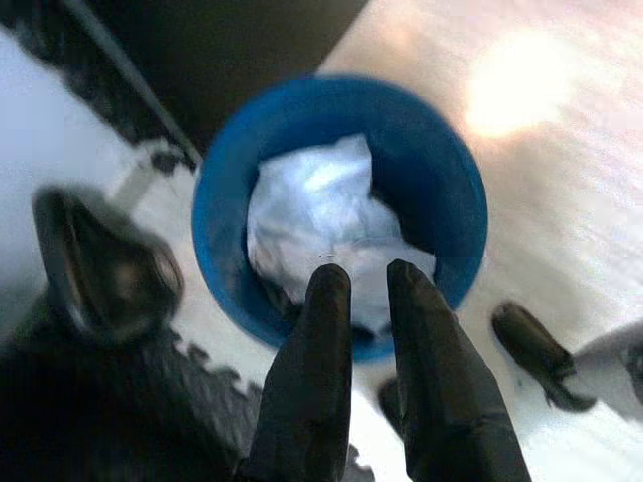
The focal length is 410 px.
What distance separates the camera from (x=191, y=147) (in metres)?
0.551

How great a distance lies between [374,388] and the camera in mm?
622

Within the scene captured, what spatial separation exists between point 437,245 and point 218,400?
0.388 metres

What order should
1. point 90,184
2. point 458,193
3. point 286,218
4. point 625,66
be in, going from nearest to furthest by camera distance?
point 458,193 < point 286,218 < point 90,184 < point 625,66

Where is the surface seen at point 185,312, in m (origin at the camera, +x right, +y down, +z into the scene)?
(-0.220, 0.113, 0.648)

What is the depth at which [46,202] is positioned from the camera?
492 mm

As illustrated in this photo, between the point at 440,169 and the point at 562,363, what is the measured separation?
0.351 metres

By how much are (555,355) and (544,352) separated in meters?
0.015

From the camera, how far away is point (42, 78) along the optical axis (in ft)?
1.460

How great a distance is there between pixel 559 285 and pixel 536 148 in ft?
0.767

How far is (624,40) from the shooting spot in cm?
74.5

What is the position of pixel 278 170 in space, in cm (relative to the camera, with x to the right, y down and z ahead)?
(-5.6, -8.6, 49.7)

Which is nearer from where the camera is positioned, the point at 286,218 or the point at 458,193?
the point at 458,193

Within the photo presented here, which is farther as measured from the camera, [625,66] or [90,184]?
[625,66]

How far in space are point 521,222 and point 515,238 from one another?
0.030 metres

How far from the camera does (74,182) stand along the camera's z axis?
578 mm

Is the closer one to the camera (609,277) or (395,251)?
(395,251)

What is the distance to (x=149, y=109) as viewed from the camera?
1.690 feet

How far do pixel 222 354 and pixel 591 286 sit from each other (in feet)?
1.899

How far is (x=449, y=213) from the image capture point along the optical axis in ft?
1.499

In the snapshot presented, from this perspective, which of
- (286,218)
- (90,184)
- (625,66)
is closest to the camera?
(286,218)

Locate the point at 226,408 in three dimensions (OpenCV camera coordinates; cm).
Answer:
(-14.5, 24.6, 60.5)

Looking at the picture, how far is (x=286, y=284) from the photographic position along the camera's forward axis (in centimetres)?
51.5
